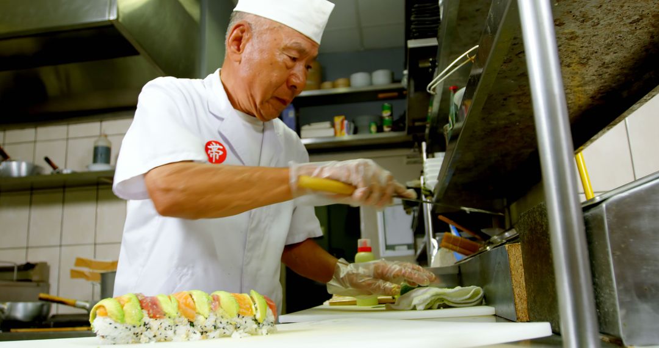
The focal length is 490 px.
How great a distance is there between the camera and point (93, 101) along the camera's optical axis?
128 inches

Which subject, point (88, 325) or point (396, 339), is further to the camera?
point (88, 325)

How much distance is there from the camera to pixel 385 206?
116cm

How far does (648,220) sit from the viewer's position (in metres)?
0.58

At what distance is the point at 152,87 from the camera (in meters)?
1.35

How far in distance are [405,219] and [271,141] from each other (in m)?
2.79

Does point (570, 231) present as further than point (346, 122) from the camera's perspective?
No

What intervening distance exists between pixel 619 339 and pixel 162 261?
1073 millimetres

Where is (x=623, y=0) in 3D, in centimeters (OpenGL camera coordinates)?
(42, 25, -70)

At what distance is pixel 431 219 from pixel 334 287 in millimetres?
1013

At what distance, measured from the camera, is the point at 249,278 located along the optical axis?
1449 millimetres

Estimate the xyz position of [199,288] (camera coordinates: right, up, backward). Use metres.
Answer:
(-0.36, -0.31, -1.33)

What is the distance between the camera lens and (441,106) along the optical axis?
2.07m

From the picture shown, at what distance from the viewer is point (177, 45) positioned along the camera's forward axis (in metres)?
2.72

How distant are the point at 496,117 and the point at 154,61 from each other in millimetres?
1897

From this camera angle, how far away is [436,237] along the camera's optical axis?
8.40ft

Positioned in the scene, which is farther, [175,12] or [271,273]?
[175,12]

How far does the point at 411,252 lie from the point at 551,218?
3.67 meters

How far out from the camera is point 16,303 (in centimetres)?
259

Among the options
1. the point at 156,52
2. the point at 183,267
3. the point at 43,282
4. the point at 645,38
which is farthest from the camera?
the point at 43,282

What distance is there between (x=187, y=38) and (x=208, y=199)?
6.92 feet

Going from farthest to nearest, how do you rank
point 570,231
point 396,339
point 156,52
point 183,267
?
point 156,52, point 183,267, point 396,339, point 570,231

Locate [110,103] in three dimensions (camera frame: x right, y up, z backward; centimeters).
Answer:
(-149, 48, -333)
